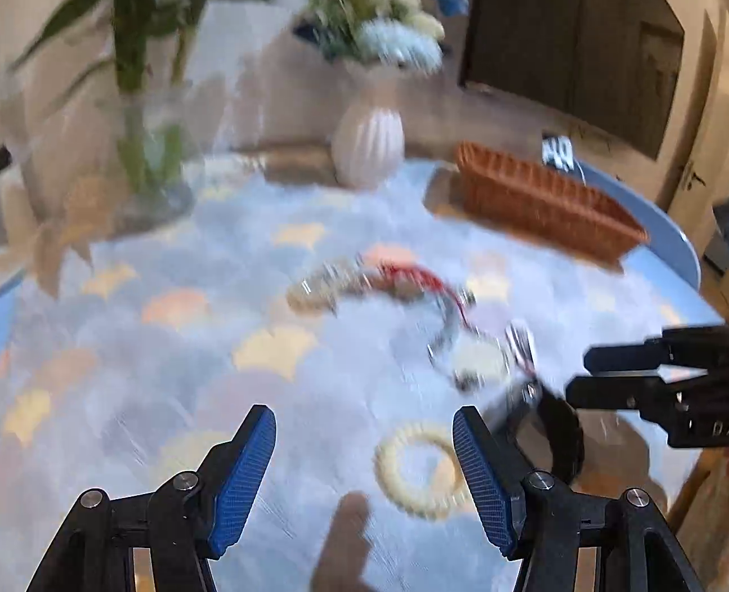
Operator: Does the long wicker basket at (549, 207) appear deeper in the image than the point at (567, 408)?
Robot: yep
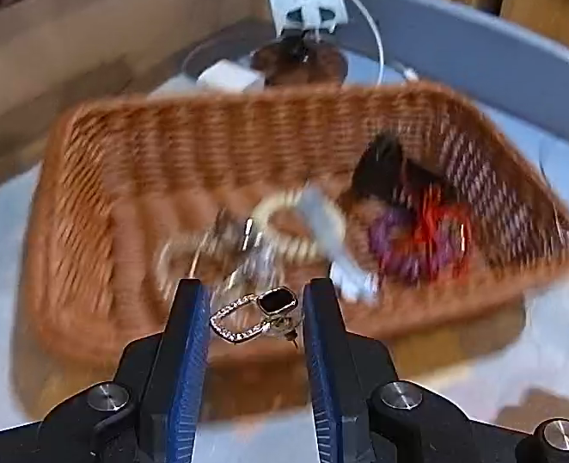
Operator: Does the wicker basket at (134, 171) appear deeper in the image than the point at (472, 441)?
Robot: yep
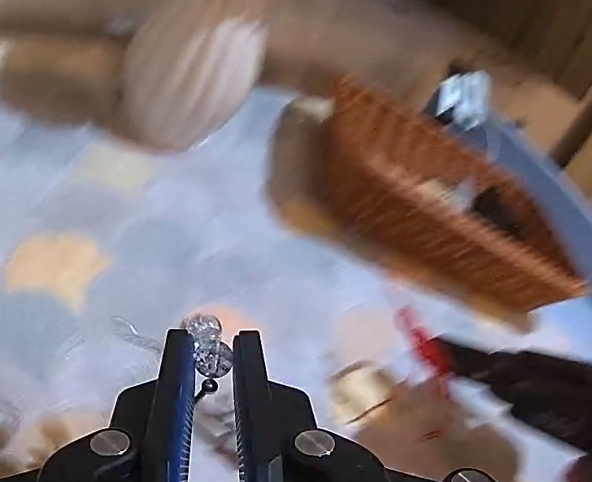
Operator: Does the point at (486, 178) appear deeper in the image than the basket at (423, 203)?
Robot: yep
